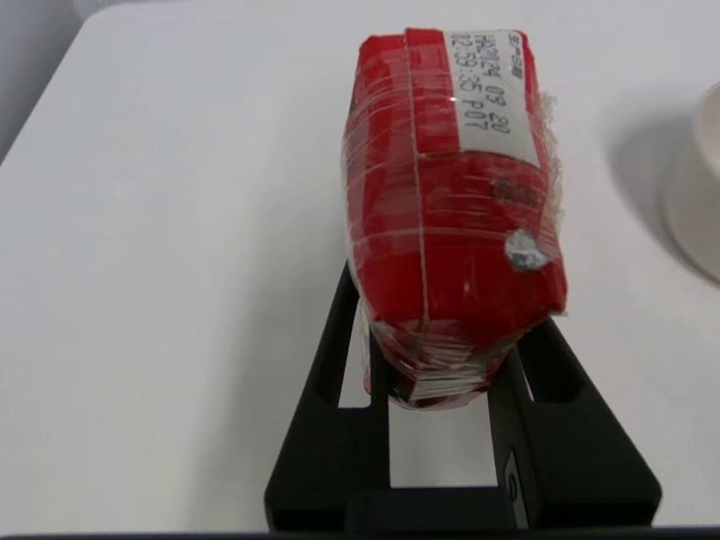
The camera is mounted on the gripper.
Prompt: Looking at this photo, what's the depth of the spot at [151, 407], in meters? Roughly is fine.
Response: 0.22

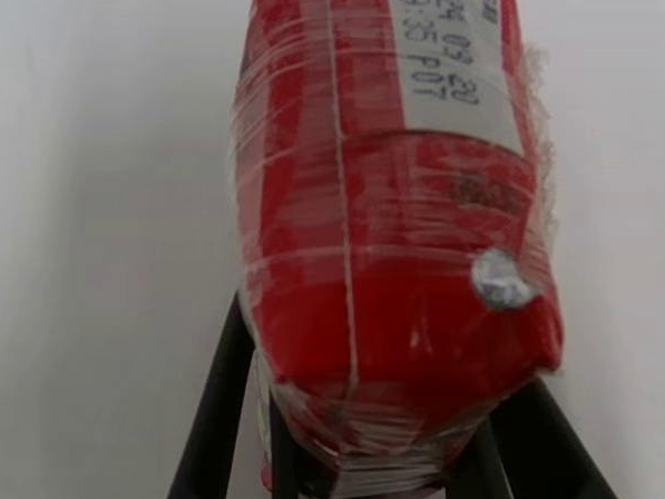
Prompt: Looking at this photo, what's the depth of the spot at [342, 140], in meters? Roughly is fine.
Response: 0.07

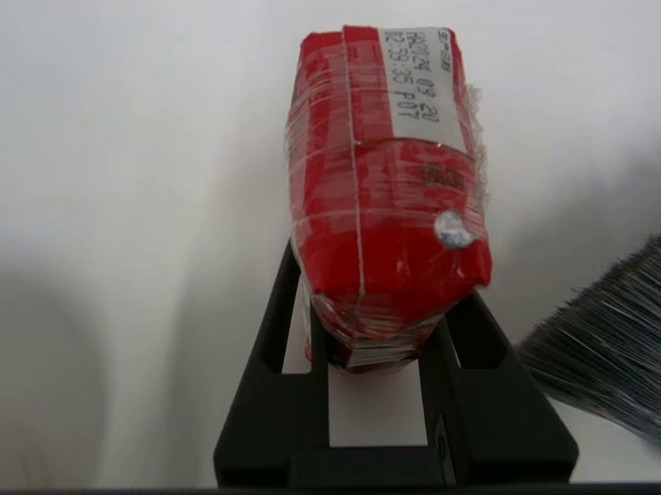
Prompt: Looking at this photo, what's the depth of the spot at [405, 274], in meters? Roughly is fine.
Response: 0.06

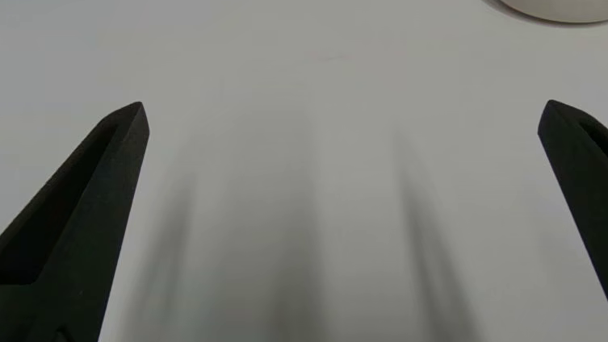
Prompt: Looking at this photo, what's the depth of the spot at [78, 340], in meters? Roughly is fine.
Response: 0.08

